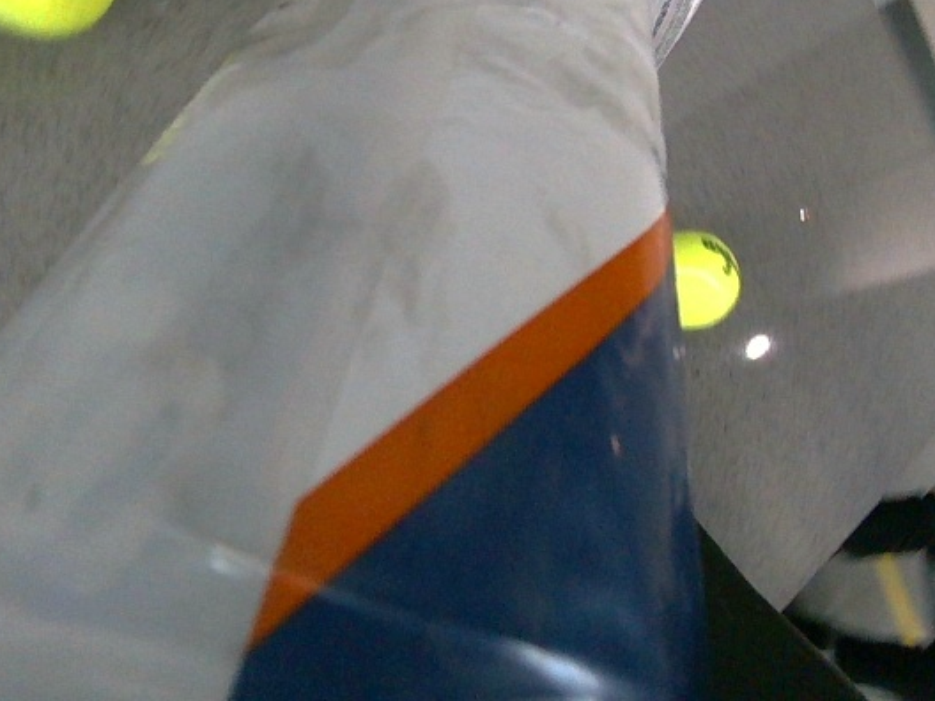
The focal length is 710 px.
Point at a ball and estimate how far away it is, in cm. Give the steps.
Position in the image: (707, 275)
Edge pixels: (704, 231), (710, 327)
Size in pixels = √((710 - 704)² + (327 - 231)²) = 96 px
Actual size ≈ 6.4 cm
Depth = focal length × actual size / size in pixels = 710 × 6.4 / 96 = 47.3 cm
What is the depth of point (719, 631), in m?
0.06
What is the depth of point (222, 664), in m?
0.10
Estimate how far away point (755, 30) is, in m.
0.66
